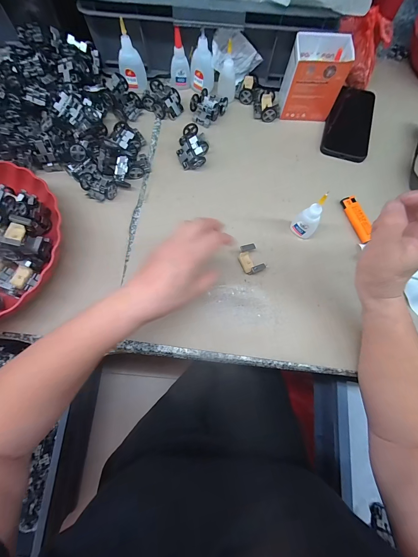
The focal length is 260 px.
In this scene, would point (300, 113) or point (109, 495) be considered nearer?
point (109, 495)

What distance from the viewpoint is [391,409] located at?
30.0 centimetres

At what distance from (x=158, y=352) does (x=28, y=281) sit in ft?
0.650

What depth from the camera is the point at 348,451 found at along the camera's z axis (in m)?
0.442

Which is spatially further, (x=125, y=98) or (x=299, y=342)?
(x=125, y=98)

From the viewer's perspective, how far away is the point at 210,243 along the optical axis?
0.903 feet

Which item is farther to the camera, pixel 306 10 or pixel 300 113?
pixel 300 113

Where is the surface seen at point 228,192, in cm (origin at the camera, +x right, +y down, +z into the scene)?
(3.3, -14.2, 42.4)

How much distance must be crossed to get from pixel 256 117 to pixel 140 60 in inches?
8.78

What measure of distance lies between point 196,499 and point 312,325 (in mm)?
244

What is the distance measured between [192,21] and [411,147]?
419 mm

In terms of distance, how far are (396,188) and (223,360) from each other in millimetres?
400

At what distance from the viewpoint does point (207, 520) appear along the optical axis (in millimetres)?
193

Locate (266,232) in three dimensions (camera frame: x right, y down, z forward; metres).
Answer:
(0.089, -0.072, 0.402)

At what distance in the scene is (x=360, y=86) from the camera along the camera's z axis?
0.486 meters

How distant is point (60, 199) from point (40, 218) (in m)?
0.053

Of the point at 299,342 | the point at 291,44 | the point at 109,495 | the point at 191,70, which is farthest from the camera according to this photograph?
the point at 191,70

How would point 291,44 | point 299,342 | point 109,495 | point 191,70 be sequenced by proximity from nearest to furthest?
point 109,495 → point 299,342 → point 291,44 → point 191,70

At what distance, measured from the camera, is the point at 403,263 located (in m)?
0.248

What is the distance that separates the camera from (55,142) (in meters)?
0.413

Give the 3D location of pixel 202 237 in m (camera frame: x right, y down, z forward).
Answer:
(-0.007, -0.043, 0.270)

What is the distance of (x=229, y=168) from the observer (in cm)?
43.5

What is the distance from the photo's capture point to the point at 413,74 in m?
0.514
